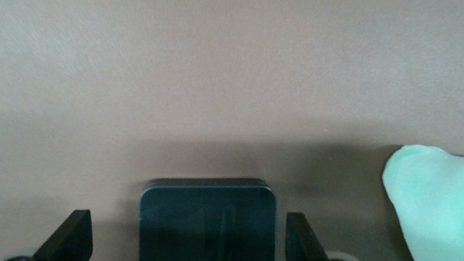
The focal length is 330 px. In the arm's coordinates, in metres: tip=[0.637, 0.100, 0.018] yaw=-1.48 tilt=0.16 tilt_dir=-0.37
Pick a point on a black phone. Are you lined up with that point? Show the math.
Black phone: at (206, 244)
Going straight down, the gripper lands at: (191, 213)
Offset right in the picture ≈ 0.008 m
Offset up in the picture ≈ -0.017 m
Picture right, in the arm's axes = (cos(yaw), sin(yaw)) = (cos(-1.48), sin(-1.48)) = (0.091, -0.996)
Picture up, in the arm's axes = (-sin(yaw), cos(yaw)) = (0.996, 0.091)
Move = offset right × picture right + offset up × picture up = 0.008 × (0.091, -0.996) + (-0.017) × (0.996, 0.091) = (-0.016, -0.010) m
Goal = tip + move = (0.637, 0.100) + (-0.016, -0.010) = (0.621, 0.090) m
Distance to move = √((-0.016)² + (-0.010)²) = 0.019 m
Lined up (within 0.02 m)? 0.019 < 0.02, so yes
